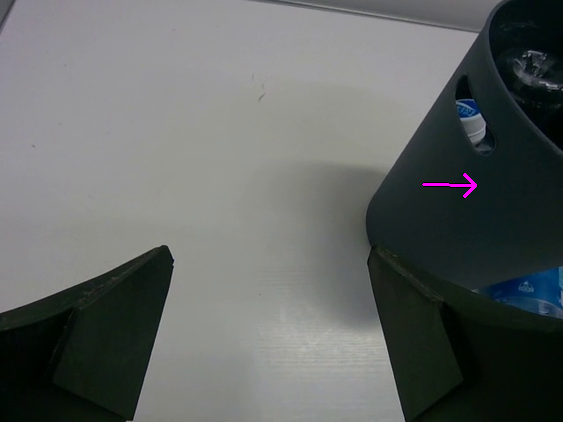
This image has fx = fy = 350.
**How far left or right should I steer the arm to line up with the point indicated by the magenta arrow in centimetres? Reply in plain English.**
To be in line with the point indicated by the magenta arrow, the fingertips should slide 13.5cm to the right.

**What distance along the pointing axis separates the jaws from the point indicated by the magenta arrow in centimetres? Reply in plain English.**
In the pointing direction, the distance still to close between the jaws and the point indicated by the magenta arrow is 7.8cm.

